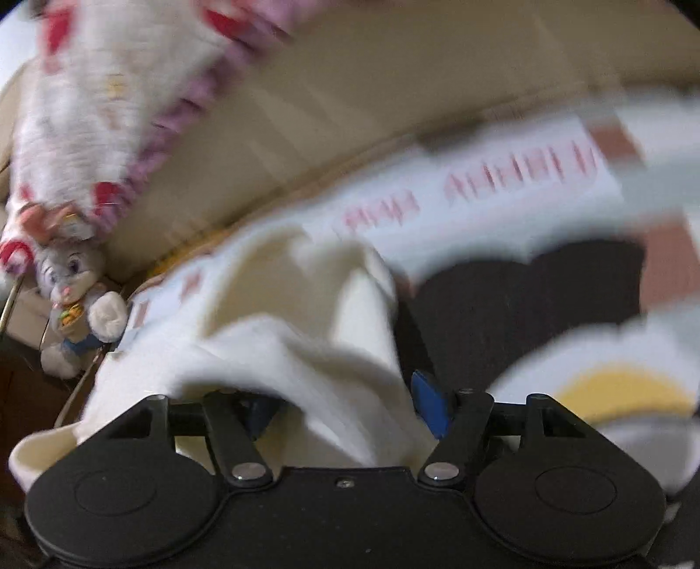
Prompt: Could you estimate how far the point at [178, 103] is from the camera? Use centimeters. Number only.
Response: 32.0

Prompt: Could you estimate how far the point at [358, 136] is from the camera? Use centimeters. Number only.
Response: 37.5

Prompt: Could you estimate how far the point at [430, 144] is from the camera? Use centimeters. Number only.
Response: 32.9

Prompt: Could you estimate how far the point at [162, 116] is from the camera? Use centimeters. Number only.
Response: 33.3

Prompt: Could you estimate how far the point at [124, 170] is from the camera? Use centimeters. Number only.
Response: 42.8

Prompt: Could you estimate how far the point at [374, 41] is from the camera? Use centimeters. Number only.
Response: 25.2

